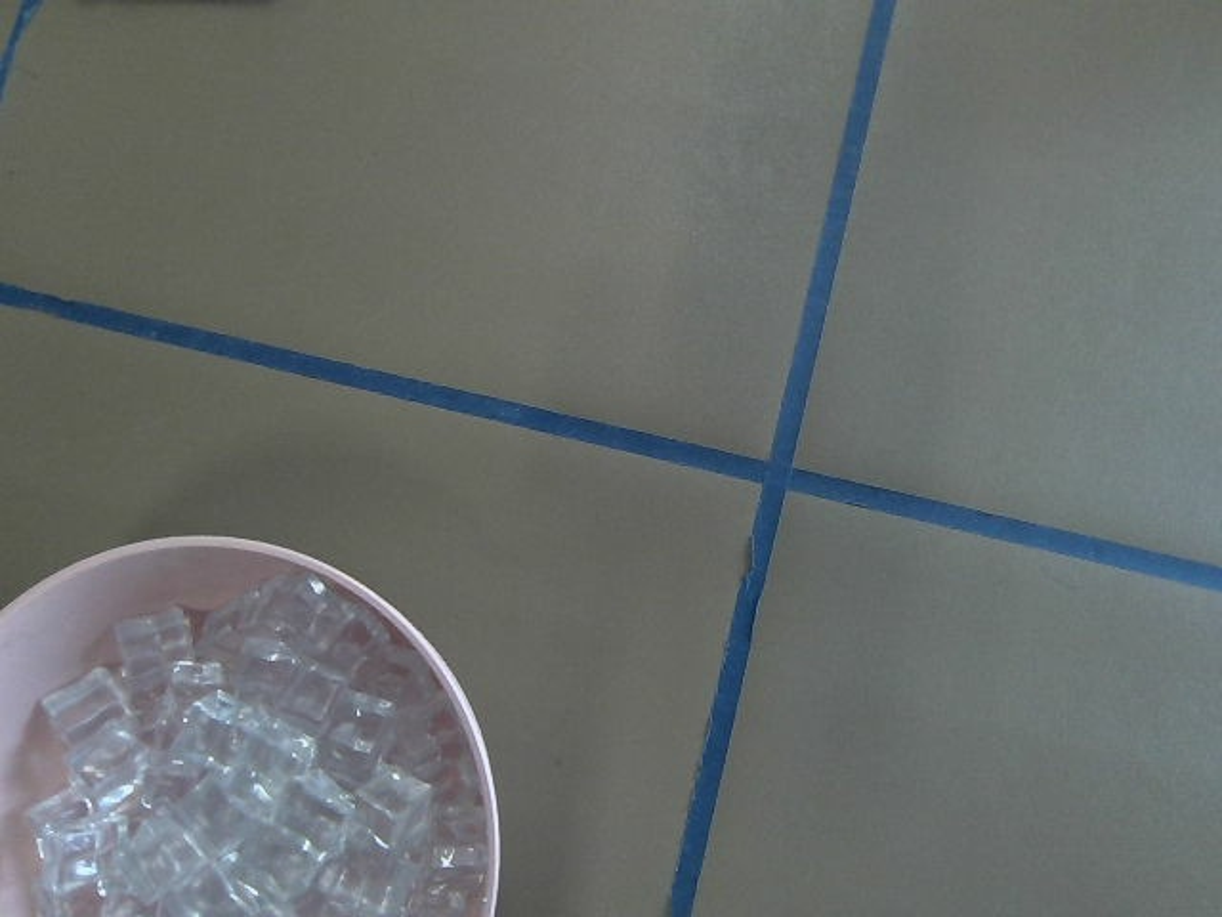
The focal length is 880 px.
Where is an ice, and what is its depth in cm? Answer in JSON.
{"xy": [90, 702], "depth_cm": 33.6}
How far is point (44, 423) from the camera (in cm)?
40.3
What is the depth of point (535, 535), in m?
0.385
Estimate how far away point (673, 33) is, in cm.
41.4
